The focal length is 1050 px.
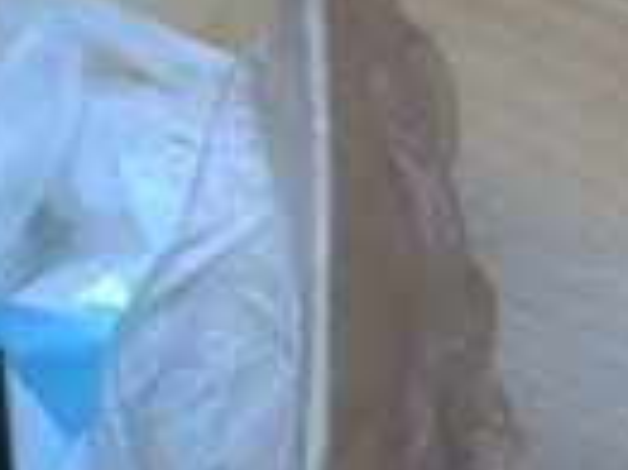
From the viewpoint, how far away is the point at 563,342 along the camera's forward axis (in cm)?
26.0

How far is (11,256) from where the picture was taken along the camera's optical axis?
0.19 metres

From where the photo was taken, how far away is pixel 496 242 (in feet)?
0.93

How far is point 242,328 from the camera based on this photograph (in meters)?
0.12

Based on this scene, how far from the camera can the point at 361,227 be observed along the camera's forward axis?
121 mm

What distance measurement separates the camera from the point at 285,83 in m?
0.13

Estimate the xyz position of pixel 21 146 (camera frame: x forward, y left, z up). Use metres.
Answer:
(0.188, 0.052, 0.015)

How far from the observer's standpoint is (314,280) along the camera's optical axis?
0.361 feet

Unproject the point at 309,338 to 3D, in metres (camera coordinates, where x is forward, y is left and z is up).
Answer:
(0.107, 0.001, -0.011)

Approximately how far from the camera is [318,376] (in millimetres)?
104

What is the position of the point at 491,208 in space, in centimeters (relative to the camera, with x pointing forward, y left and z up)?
(29.1, -4.9, 0.7)

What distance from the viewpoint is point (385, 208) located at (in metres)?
0.13
